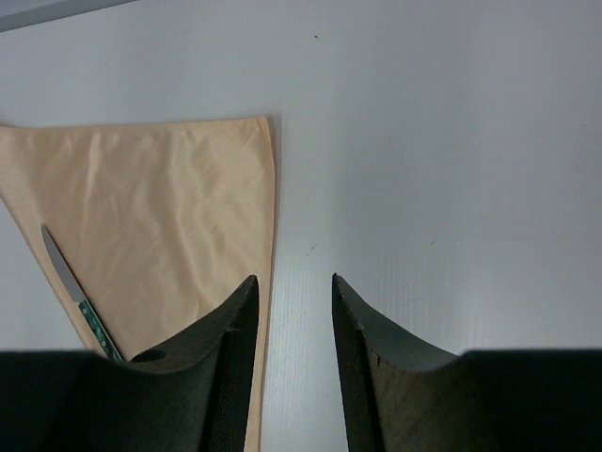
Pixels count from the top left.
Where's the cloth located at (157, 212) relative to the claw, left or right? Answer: Left
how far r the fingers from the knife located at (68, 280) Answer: Approx. 0.411 m
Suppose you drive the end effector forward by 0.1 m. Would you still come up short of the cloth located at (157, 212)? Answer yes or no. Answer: Yes
